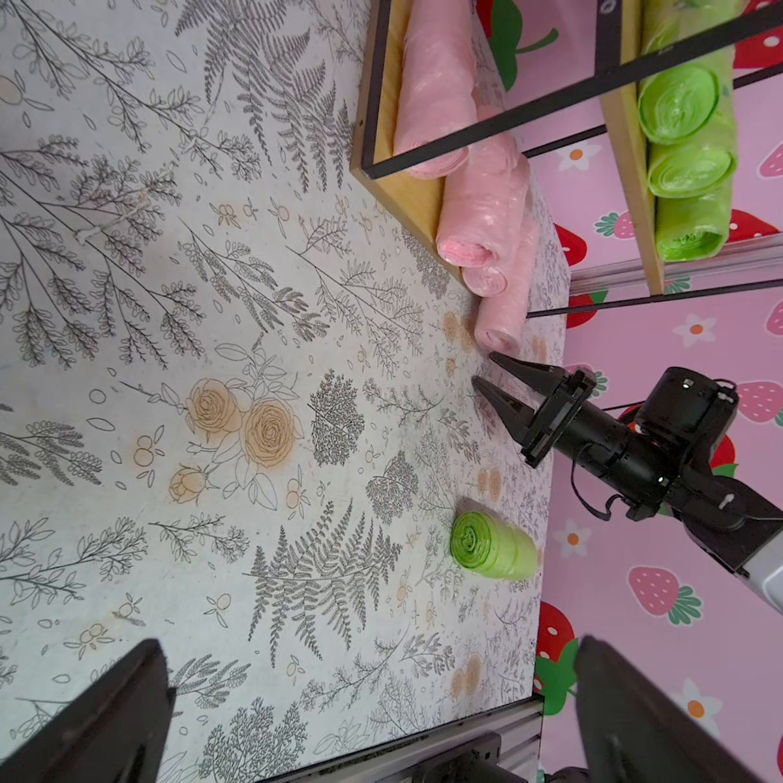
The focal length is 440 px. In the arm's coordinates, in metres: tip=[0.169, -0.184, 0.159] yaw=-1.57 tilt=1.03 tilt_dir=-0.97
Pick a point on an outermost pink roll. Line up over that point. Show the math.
Outermost pink roll: pixel (505, 310)
Going straight down, the gripper lands at: (90, 545)
Error right in the image ≈ 0.359 m
Error up in the image ≈ 0.157 m
Image right, in the arm's axes = (cos(yaw), sin(yaw)) = (cos(-1.57), sin(-1.57)) = (0.001, -1.000)
Image up, in the arm's axes = (-sin(yaw), cos(yaw)) = (1.000, 0.001)
Move = error right · image right + error up · image up = 0.359 · (0.001, -1.000) + 0.157 · (1.000, 0.001) = (0.157, -0.359) m
Target = tip + move = (0.169, -0.184) + (0.157, -0.359) = (0.326, -0.543) m
Distance to move = √(0.157² + (-0.359)²) = 0.392 m
Lined up before moving (within 0.02 m)? 0.392 ≥ 0.02, so no
